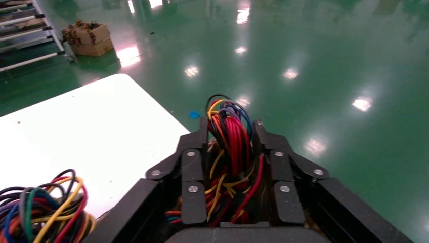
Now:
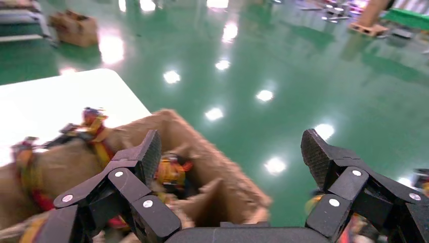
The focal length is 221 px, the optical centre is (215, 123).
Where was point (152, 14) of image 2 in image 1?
[161, 9]
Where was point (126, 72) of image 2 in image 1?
[143, 73]
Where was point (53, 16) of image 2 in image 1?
[65, 30]
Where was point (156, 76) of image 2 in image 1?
[176, 72]
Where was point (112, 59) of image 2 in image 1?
[129, 63]
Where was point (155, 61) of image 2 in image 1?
[173, 56]
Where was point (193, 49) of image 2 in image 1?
[211, 36]
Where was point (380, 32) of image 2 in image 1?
out of view
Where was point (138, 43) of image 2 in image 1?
[152, 41]
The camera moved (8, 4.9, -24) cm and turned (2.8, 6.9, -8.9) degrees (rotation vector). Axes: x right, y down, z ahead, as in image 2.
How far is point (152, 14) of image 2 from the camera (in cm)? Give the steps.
Same point in image 1: (161, 9)
Lens distortion: small
Corrected for the turn = (161, 9) rotated by (-2.8, -6.9, 8.9) degrees = (152, 10)
Disparity in y = 10 − 14 = -4 px, too small to triangulate
Estimated depth ≈ 362.1 cm
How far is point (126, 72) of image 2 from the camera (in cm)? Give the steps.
Same point in image 1: (143, 73)
Lens distortion: small
Corrected for the turn = (143, 73) rotated by (-2.8, -6.9, 8.9) degrees = (122, 69)
Disparity in x = 122 − 126 = -4 px, too small to triangulate
Estimated depth ≈ 222.7 cm
